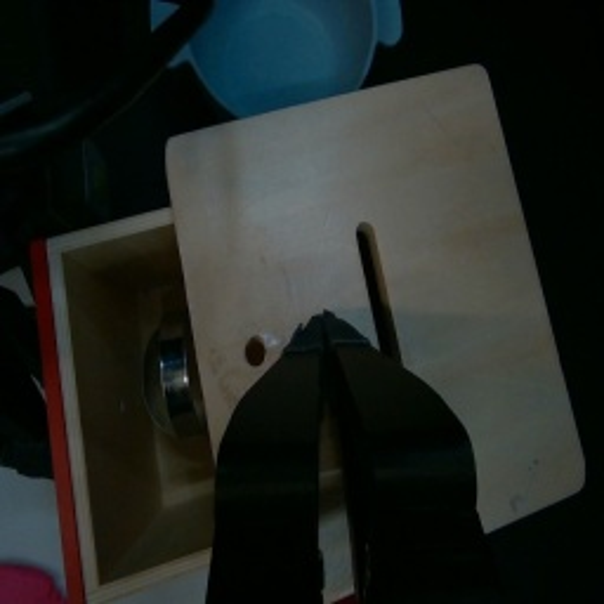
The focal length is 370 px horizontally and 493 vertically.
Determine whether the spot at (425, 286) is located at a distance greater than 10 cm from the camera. yep
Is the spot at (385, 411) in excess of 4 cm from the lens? yep
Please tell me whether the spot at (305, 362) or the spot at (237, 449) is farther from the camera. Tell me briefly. the spot at (305, 362)
